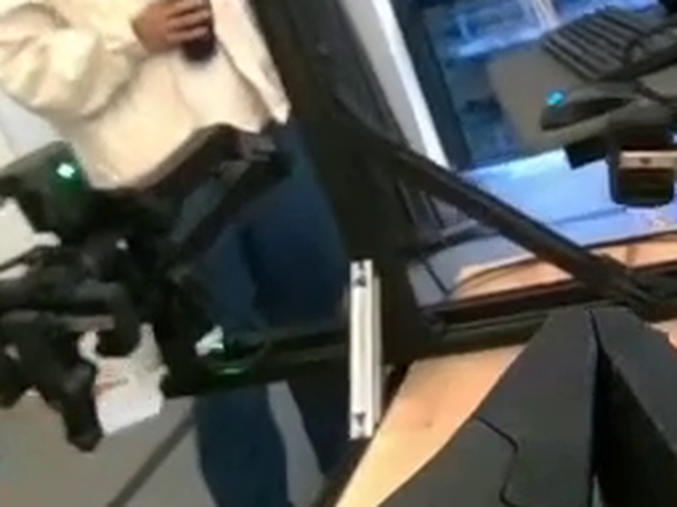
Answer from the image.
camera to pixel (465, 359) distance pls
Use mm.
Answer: Looks like 775 mm.
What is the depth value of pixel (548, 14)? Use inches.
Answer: 143.7 in or so.
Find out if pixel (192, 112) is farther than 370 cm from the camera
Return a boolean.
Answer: False
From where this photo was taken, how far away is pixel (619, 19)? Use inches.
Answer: Maybe 57.0 in.
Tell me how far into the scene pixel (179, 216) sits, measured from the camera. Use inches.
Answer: That's 35.4 in.
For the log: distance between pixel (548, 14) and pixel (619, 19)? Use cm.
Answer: Best guess: 233.4 cm.
